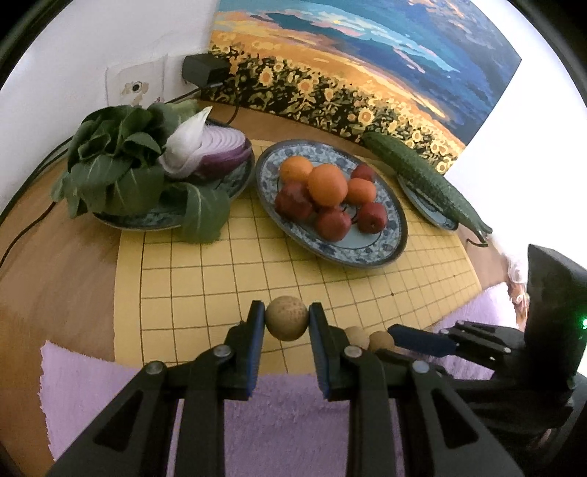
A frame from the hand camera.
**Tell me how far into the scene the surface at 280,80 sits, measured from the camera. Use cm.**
around 27 centimetres

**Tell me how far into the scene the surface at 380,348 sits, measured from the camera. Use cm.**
around 13 centimetres

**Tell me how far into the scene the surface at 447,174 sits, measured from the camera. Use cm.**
around 36 centimetres

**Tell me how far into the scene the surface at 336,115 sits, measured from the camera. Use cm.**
around 31 centimetres

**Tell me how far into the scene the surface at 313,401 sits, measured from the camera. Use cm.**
around 12 centimetres

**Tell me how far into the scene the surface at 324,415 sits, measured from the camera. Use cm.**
around 12 centimetres

